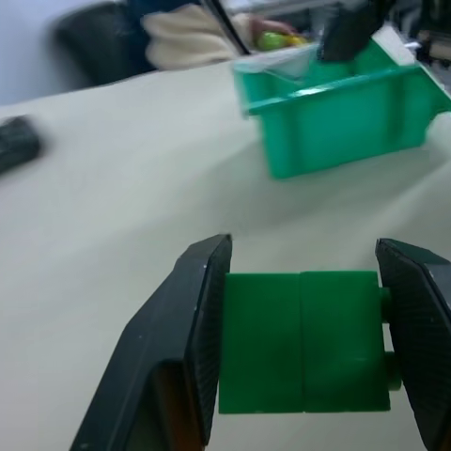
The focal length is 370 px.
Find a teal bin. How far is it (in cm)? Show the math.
Pixel: (307, 133)
Edge pixels: (260, 121), (434, 81)
Span in the image = sqrt((434 - 260)**2 + (121 - 81)**2) = 179 px
Actual span ~ 13.4 cm
Distance from the camera = focal length * actual span / span in the image = 370 * 13.4 / 179 = 27.7 cm
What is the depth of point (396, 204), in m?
0.279
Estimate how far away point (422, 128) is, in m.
0.308
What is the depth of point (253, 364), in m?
0.086
